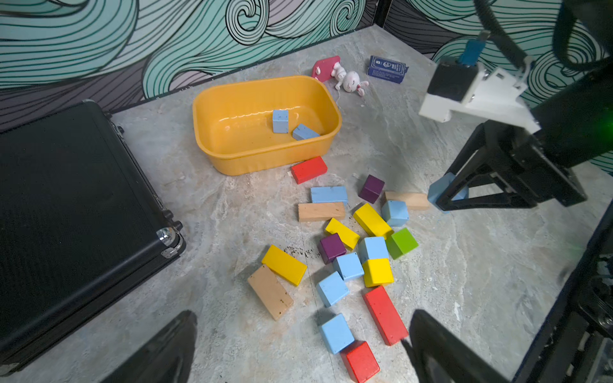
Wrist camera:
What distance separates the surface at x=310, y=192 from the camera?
37.7 centimeters
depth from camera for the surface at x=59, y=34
35.3 centimeters
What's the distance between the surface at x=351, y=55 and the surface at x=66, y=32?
59.8 centimeters
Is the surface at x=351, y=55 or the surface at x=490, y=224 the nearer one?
the surface at x=490, y=224
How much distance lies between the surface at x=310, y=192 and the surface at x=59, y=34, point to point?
48.0 centimeters
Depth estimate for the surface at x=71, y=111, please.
33.7 centimeters
